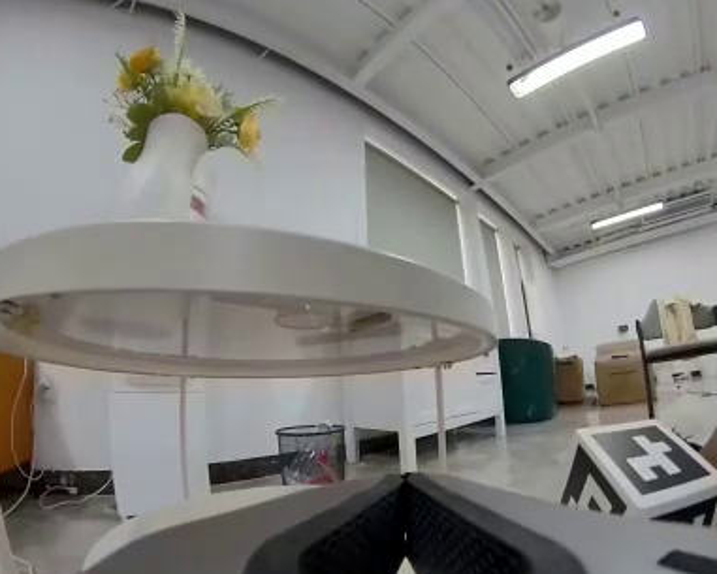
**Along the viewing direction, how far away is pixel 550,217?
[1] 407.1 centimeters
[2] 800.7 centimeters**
1

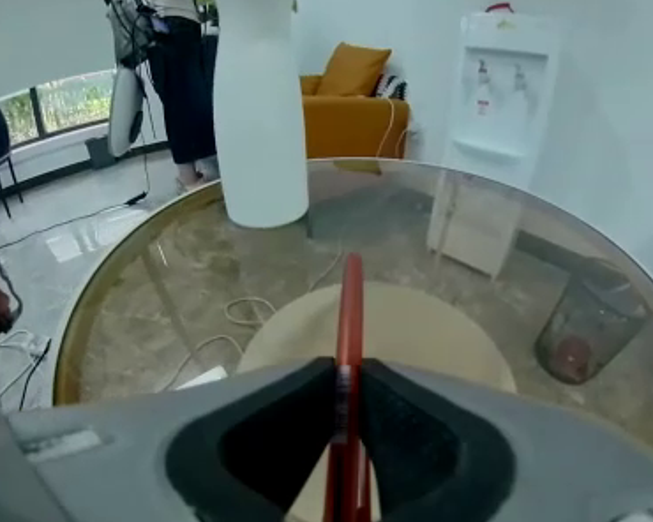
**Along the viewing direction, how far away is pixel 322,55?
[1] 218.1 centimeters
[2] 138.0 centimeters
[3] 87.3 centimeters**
2

